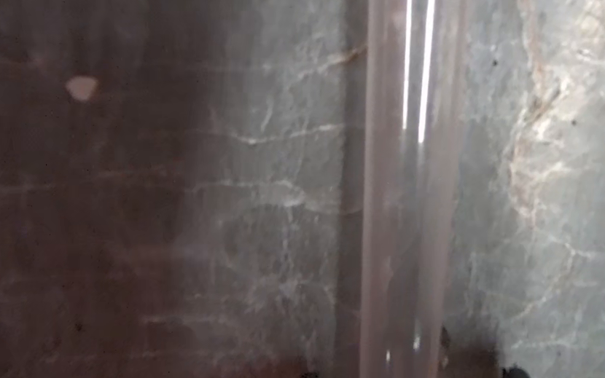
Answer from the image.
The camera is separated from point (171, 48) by 9 cm.
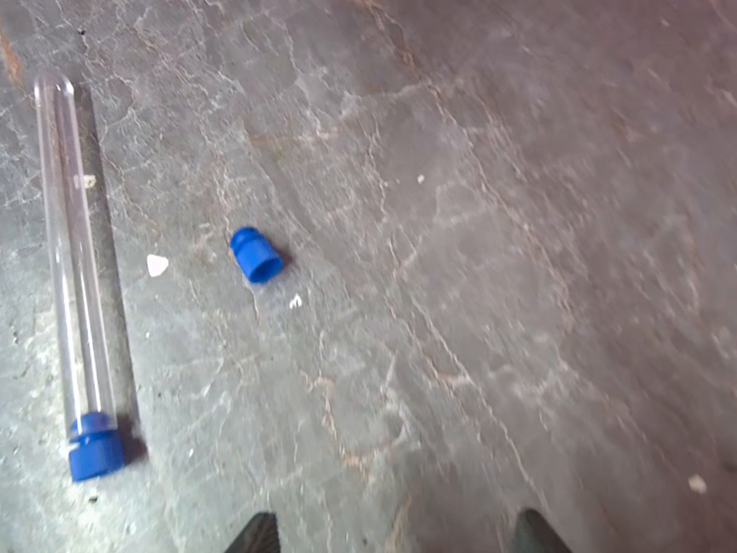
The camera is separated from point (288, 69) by 22 cm.
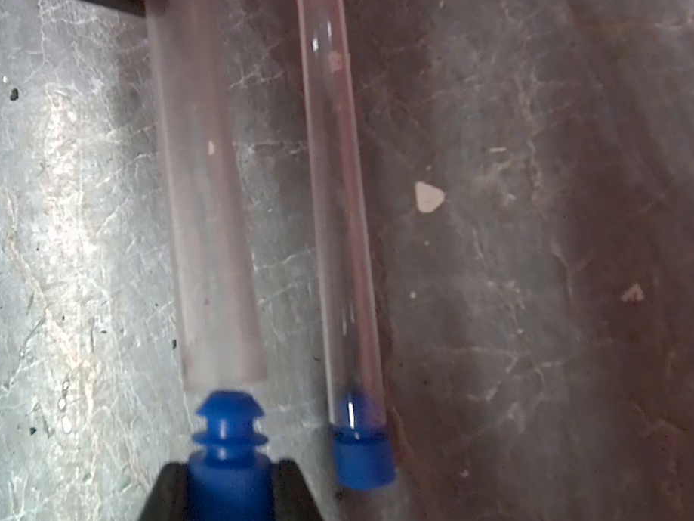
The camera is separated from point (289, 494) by 9 cm.
